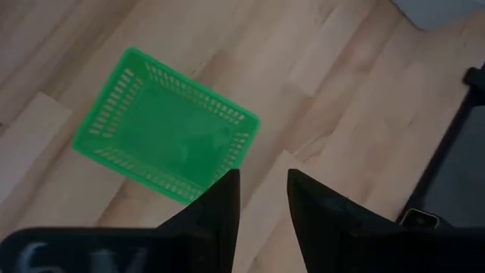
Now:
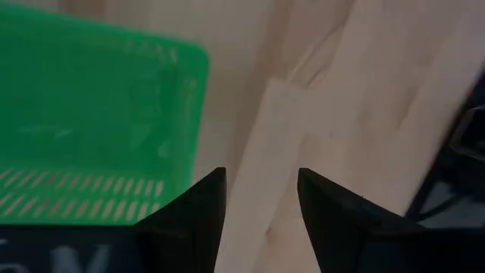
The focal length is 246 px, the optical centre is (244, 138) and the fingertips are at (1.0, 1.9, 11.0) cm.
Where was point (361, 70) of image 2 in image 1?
[338, 164]
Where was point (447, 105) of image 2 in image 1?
[396, 201]
